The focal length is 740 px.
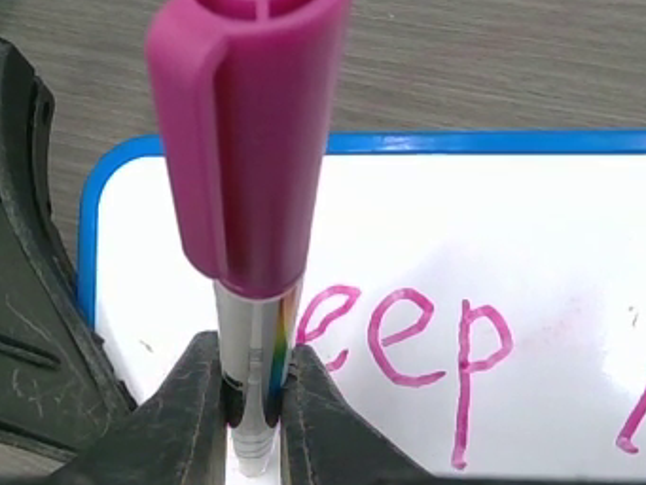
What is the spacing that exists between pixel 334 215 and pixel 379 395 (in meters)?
0.05

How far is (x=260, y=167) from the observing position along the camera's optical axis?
6.1 centimetres

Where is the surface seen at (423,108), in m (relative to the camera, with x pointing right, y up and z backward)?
(0.046, 0.061, -0.349)

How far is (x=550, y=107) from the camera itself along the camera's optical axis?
1.111 ft

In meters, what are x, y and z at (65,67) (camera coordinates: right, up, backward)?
(-0.140, 0.095, -0.396)

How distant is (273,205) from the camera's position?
6.7cm

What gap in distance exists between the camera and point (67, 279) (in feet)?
0.65

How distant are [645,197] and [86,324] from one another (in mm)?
142

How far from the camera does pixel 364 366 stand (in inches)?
7.48

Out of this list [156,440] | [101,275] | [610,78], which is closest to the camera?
[156,440]

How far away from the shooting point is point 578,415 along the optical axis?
17.8 cm

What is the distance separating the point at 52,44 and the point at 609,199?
0.33 metres

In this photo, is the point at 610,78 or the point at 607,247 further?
the point at 610,78

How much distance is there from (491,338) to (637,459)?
4.3 centimetres

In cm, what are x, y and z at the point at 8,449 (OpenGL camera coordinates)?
(-13.2, -8.7, -29.9)

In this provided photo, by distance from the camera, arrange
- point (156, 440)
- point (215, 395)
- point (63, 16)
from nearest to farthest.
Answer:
point (156, 440), point (215, 395), point (63, 16)

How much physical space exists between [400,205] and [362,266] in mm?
18

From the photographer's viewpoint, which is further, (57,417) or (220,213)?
(57,417)

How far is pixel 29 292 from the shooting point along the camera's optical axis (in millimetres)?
191

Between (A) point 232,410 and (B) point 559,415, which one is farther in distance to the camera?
(B) point 559,415

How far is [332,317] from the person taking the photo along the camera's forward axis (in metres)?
0.19

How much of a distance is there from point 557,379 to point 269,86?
5.75 inches

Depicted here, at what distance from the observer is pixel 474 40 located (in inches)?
14.25
